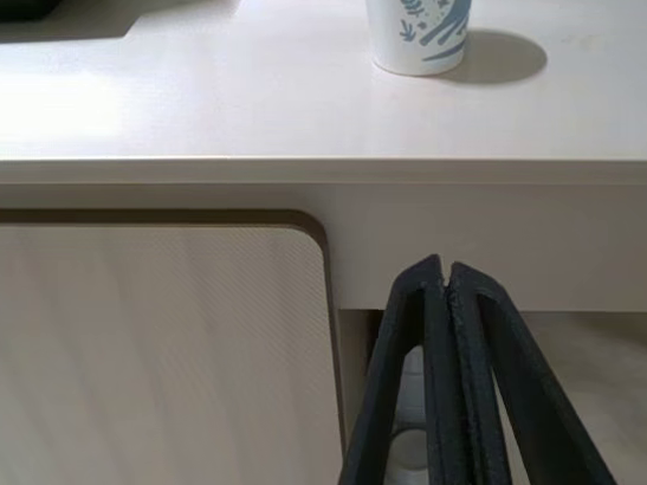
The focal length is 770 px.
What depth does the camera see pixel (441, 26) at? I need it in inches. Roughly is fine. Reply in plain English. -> Pixel (441, 26) lies at roughly 16 inches from the camera.
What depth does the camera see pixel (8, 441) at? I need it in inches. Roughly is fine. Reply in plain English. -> Pixel (8, 441) lies at roughly 21 inches from the camera.
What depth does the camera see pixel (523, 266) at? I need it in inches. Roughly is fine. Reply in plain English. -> Pixel (523, 266) lies at roughly 16 inches from the camera.
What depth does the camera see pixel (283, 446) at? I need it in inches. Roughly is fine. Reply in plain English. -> Pixel (283, 446) lies at roughly 20 inches from the camera.
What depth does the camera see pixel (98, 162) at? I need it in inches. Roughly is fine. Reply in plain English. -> Pixel (98, 162) lies at roughly 15 inches from the camera.
